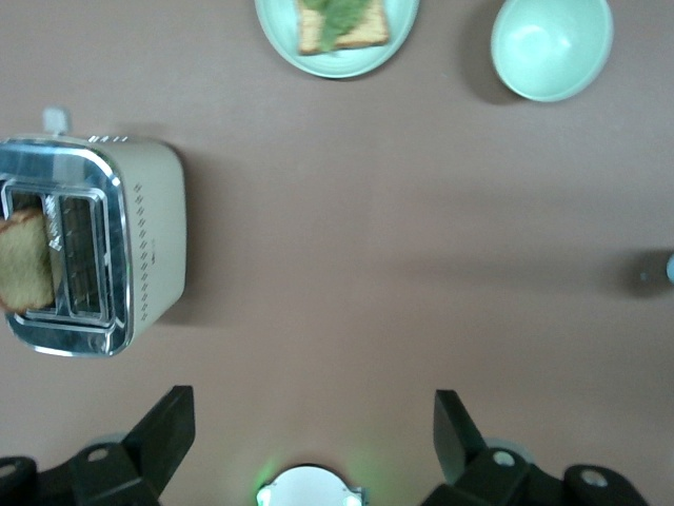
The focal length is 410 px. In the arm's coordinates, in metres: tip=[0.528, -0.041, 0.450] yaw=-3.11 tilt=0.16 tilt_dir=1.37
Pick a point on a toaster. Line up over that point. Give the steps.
Toaster: pixel (108, 192)
Going straight down, the gripper lands at: (344, 225)
Gap right in the image ~ -0.240 m
Gap up in the image ~ 0.067 m
Image right, in the arm's axes = (cos(yaw), sin(yaw)) = (cos(-3.11), sin(-3.11)) = (-1.000, -0.032)
Image up, in the arm's axes = (-sin(yaw), cos(yaw)) = (0.032, -1.000)
Move = gap right * image right + gap up * image up = -0.240 * (-1.000, -0.032) + 0.067 * (0.032, -1.000) = (0.242, -0.059) m
Goal = tip + move = (0.528, -0.041) + (0.242, -0.059) = (0.770, -0.100) m
Distance to move = sqrt(0.242**2 + (-0.059)**2) = 0.249 m
Lined up before moving (within 0.02 m)? 0.249 >= 0.02, so no
